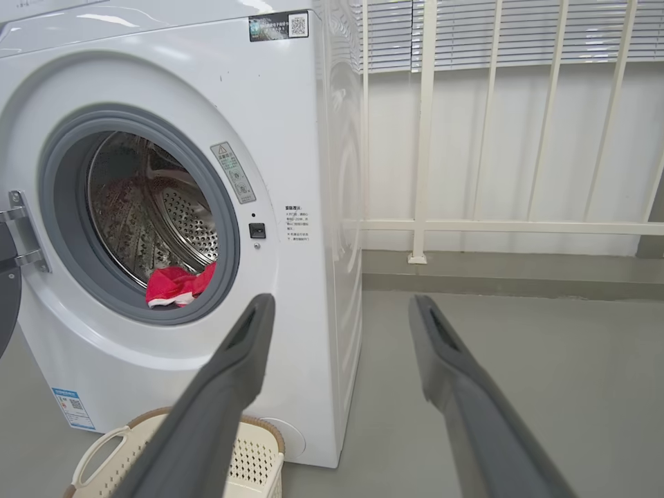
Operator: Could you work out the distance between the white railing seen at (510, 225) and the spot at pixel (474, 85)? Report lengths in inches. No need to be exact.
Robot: 20 inches
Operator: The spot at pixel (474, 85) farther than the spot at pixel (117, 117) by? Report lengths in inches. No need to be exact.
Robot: 27 inches
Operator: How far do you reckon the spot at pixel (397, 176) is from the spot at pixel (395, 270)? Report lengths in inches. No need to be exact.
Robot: 14 inches
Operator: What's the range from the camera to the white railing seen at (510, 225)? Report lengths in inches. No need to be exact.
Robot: 47 inches
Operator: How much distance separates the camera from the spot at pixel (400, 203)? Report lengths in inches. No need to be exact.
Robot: 50 inches
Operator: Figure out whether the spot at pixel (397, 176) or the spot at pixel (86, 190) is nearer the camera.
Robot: The spot at pixel (86, 190)
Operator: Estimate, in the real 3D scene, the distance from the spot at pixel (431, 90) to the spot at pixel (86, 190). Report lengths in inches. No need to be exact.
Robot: 38 inches
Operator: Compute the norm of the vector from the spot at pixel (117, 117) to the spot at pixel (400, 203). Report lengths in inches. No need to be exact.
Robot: 40 inches
